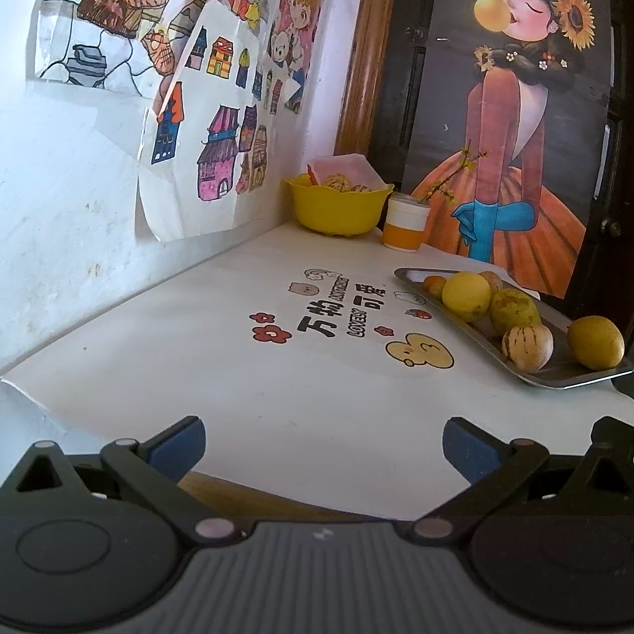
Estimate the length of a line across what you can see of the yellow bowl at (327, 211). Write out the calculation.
Physical size ≈ 16.6 cm
Edge pixels: (294, 201), (381, 212)
Apparent size = √((381 − 294)² + (212 − 201)²) = 88 px
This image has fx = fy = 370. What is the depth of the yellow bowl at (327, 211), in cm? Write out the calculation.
Distance = focal length × physical size / apparent size = 370 × 16.6 / 88 = 69.8 cm
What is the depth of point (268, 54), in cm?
42.7
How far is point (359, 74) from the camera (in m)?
0.685
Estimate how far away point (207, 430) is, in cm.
17.9
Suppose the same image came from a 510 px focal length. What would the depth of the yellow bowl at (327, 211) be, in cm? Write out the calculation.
Distance = focal length × physical size / apparent size = 510 × 16.6 / 88 = 96.2 cm
